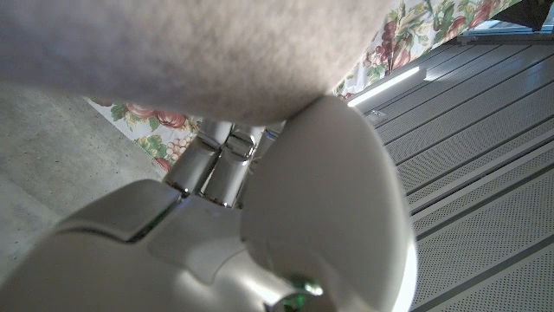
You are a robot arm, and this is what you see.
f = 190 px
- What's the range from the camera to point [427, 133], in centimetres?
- About 131.0 centimetres.
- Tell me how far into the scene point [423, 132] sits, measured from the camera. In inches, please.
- About 52.4 inches.
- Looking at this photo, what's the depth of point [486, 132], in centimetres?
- About 115.4 centimetres.
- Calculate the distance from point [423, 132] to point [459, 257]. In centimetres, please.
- About 82.4 centimetres.
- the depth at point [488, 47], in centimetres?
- About 176.8 centimetres.
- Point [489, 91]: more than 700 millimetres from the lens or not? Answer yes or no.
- Yes.
